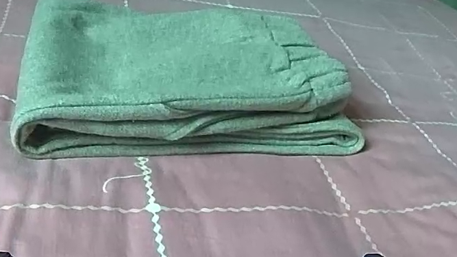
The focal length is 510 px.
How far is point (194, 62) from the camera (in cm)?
42.7
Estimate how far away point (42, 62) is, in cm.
39.8
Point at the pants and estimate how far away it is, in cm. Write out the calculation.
Position in the image: (182, 90)
Edges: (19, 75), (347, 71)
Size in pixels = √((347 − 19)² + (75 − 71)²) = 328 px
True size ≈ 27.1 cm
Distance from the camera = focal length × true size ÷ size in pixels = 510 × 27.1 ÷ 328 = 42.1 cm
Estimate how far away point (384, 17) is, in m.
0.884
